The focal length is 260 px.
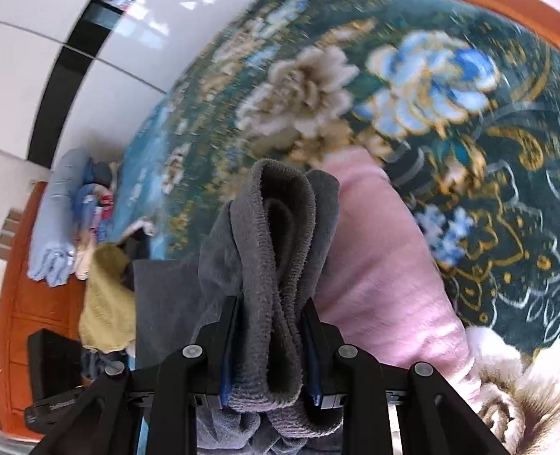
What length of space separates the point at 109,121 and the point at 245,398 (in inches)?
75.01

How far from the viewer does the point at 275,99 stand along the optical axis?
0.447m

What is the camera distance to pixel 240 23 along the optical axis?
2.692 feet

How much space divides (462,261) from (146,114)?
1.845m

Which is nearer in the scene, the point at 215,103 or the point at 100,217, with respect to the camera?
the point at 215,103

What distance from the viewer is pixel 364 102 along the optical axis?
0.992ft

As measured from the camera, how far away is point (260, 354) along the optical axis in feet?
0.279

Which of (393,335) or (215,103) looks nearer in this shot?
(393,335)

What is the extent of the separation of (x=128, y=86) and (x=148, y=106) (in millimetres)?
218

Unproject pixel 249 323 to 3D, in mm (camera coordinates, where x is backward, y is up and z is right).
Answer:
(-95, -37, -12)

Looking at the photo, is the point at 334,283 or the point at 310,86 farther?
the point at 310,86

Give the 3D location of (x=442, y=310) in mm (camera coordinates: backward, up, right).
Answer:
(-139, -54, 110)

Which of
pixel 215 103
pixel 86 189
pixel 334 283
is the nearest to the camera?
pixel 334 283

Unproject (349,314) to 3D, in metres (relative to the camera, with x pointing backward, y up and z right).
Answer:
(-0.163, -0.059, 0.048)

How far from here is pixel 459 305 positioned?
0.550 feet

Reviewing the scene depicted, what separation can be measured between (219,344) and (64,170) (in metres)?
1.528

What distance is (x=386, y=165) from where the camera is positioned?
259mm

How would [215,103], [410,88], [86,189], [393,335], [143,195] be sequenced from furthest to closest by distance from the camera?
[86,189] > [143,195] > [215,103] > [410,88] > [393,335]

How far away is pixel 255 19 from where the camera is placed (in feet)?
2.371

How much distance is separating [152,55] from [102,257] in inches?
50.19

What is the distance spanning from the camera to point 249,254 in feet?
0.368

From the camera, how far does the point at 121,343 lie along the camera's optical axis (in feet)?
1.870
